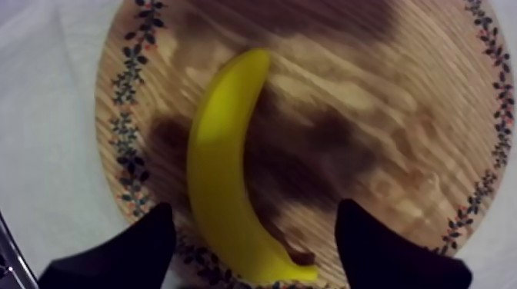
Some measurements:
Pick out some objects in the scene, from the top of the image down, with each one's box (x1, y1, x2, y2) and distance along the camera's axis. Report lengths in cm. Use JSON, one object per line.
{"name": "round wooden board", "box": [96, 0, 514, 287], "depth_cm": 18.0}
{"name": "white cloth", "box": [0, 0, 517, 289], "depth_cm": 18.2}
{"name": "yellow banana", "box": [188, 49, 318, 283], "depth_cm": 15.4}

